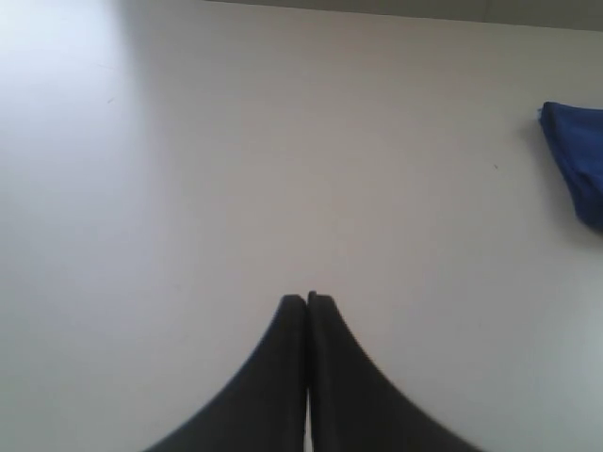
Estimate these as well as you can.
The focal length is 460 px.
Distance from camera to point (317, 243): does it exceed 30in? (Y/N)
N.
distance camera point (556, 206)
Roughly 36.1cm.
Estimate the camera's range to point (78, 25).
I'd say 61.3cm.
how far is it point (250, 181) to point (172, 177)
About 6.2cm, straight-line.
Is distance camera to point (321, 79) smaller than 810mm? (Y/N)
Y.
